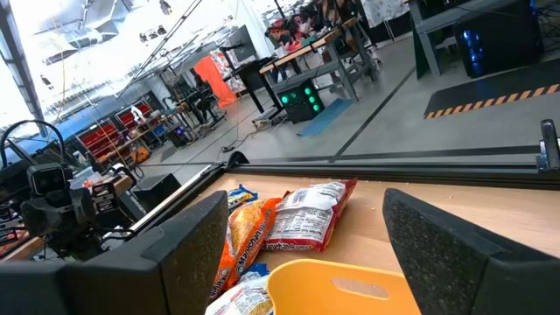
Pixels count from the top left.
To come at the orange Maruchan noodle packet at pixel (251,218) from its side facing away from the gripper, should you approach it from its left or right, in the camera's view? Left
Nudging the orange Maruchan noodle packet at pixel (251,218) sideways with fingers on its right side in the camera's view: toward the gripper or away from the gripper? Away from the gripper
